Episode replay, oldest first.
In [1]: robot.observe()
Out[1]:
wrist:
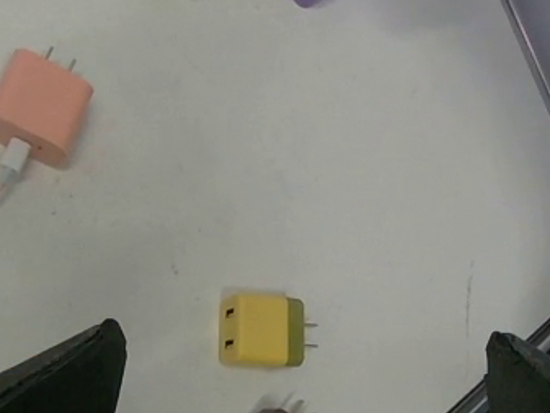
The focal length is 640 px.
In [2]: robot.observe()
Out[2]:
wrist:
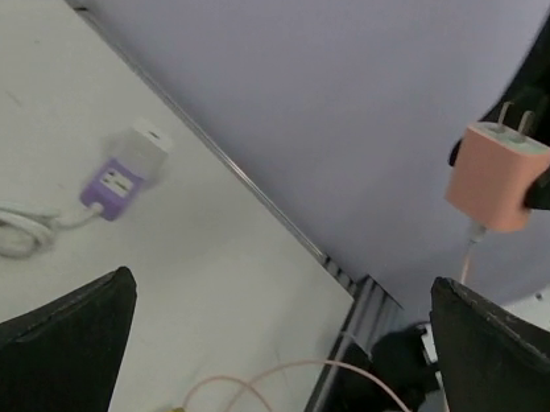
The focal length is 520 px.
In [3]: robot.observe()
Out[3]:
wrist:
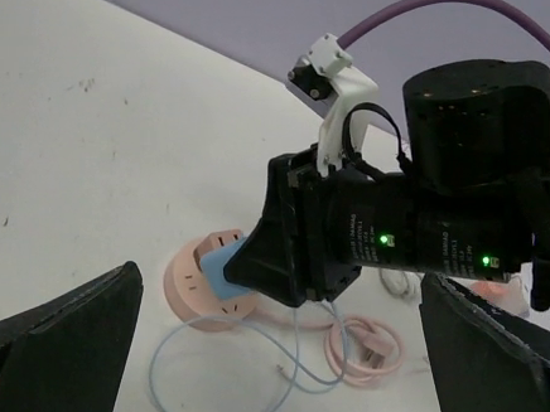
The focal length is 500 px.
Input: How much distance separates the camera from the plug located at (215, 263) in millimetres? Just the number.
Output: 396
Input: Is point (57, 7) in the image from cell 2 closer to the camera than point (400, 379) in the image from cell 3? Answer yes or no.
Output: no
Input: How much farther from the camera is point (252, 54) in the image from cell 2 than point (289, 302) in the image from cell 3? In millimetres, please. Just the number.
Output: 529
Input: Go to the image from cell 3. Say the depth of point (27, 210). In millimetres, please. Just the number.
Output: 498
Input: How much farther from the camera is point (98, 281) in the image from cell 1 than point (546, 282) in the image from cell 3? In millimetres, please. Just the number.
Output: 120
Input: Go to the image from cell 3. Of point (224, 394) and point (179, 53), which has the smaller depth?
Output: point (224, 394)
